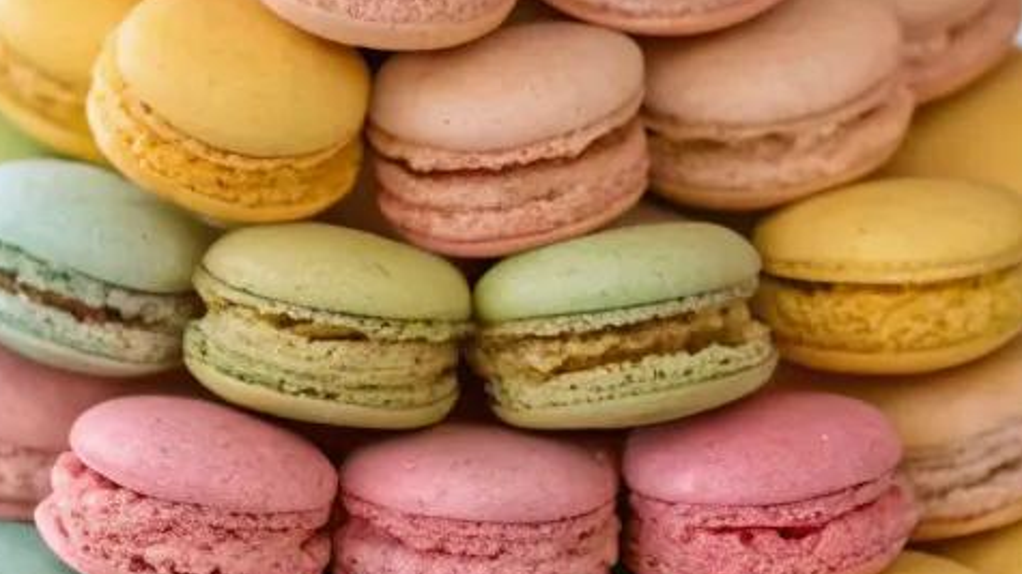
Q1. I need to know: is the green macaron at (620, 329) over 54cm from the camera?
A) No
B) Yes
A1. B

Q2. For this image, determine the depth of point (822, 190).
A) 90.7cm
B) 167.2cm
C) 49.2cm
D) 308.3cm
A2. A

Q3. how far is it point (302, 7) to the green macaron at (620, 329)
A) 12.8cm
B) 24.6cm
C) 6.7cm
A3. C

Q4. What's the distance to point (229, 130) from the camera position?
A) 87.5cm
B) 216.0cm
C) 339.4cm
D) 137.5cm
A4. A

